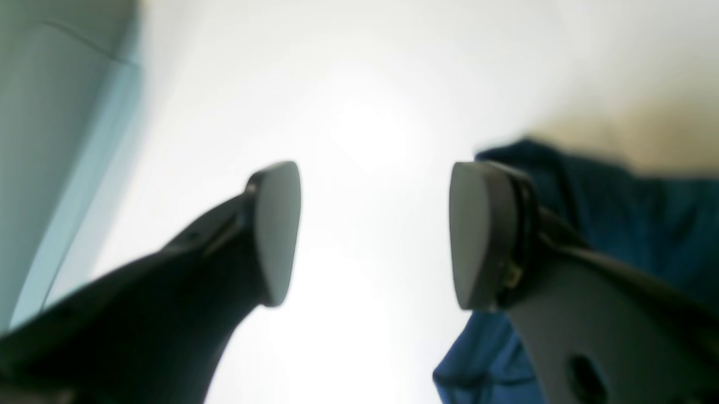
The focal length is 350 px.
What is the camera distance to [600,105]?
0.692ft

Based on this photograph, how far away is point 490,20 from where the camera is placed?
0.867ft

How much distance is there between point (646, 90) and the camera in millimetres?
200

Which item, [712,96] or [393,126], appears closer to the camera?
[712,96]

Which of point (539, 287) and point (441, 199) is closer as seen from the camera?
point (539, 287)

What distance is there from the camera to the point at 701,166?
179mm

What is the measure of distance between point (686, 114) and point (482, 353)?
0.182 m

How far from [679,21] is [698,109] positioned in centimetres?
5.9

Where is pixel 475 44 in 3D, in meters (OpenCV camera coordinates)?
(0.090, -0.122, 0.265)

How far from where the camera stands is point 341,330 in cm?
25.3

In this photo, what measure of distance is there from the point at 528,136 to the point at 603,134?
0.140ft

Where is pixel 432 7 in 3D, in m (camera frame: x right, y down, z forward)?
(0.061, -0.164, 0.290)

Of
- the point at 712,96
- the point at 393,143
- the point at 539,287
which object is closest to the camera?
the point at 539,287

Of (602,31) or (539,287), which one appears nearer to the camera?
(539,287)

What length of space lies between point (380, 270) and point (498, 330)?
8.9cm

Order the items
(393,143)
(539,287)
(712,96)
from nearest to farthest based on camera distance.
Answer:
(539,287)
(712,96)
(393,143)

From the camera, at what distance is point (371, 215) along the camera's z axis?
10.49 inches

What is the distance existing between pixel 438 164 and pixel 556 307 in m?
0.191

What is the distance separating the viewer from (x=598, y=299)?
0.060 m

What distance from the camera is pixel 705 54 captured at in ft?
0.621

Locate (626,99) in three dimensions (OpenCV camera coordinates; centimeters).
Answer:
(16.4, -6.3, 20.4)

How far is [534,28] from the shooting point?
246 millimetres

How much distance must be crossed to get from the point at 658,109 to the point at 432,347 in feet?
0.658
